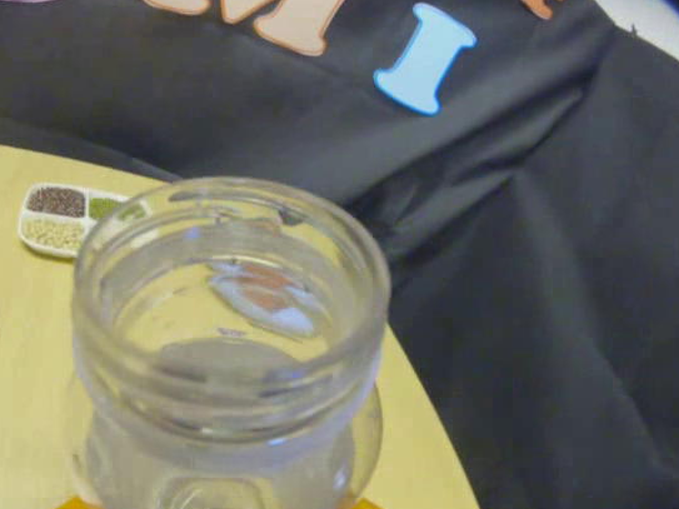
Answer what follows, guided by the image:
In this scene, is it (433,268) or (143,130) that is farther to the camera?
(433,268)

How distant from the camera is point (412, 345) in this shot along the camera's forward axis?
3.440 feet

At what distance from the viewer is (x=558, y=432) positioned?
71.1 cm

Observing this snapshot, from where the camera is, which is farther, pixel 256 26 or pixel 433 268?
pixel 433 268

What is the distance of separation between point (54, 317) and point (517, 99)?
3.217ft

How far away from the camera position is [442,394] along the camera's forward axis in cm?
94.8

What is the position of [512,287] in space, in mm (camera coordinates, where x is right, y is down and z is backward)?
(412, 67, -907)

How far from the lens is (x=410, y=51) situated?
0.71 metres

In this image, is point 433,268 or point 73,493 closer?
point 73,493

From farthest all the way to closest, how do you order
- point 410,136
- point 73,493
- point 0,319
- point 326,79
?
point 410,136
point 326,79
point 0,319
point 73,493

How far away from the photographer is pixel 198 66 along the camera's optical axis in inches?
24.54

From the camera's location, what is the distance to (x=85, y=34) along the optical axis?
51.6 centimetres

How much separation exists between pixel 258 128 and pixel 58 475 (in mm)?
697

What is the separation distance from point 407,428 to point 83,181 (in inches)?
21.54

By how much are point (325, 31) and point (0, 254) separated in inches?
26.12

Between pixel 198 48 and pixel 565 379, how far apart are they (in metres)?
1.00

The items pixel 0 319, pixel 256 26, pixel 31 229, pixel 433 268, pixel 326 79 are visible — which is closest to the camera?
pixel 0 319

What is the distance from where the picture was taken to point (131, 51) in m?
0.57

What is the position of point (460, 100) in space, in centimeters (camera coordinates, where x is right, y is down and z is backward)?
(28.0, -37.9, -80.0)

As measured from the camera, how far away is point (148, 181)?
0.57m

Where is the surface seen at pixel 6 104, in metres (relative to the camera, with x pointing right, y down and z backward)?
(-0.561, -0.362, -0.525)

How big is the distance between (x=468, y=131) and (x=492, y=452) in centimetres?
79.6

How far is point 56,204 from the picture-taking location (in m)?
0.38
